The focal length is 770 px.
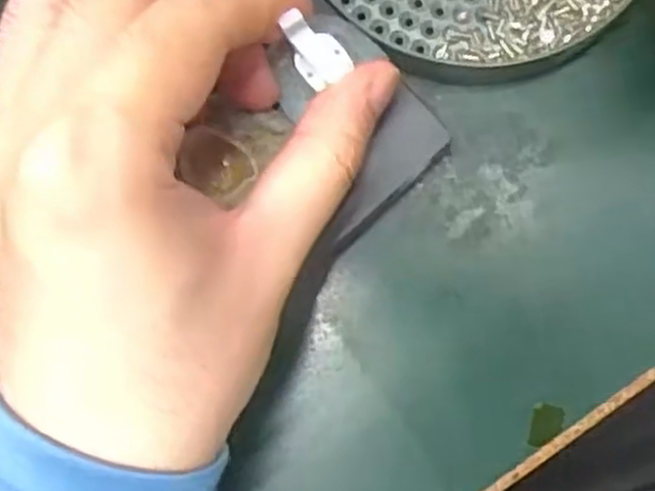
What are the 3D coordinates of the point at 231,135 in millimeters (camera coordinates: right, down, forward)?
(-26, -30, 210)

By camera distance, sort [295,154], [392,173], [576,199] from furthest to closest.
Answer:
[576,199]
[392,173]
[295,154]

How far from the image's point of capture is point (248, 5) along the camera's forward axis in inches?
6.83

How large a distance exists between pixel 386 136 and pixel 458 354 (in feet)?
0.40

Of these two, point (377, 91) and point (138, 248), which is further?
point (377, 91)

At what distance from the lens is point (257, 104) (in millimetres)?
211

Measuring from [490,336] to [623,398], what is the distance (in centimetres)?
8.8

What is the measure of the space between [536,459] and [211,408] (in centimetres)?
10.7

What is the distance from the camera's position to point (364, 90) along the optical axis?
188 mm

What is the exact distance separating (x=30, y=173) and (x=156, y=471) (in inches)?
2.72

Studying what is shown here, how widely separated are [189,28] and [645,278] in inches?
8.90

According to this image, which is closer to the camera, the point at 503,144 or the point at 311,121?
the point at 311,121

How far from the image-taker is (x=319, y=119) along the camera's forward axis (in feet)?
0.60

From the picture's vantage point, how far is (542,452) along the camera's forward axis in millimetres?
230

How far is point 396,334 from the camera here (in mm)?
284

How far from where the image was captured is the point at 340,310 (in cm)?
26.1

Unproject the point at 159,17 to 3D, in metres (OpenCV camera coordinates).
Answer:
(-0.034, -0.047, 0.159)

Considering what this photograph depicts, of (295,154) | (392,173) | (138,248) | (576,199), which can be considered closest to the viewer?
(138,248)

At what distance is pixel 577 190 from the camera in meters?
0.27

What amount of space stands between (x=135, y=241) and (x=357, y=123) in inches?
2.54

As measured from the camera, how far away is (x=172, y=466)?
0.17 metres

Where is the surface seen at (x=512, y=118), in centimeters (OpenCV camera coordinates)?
(5.7, -3.9, 23.3)

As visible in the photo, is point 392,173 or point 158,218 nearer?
point 158,218
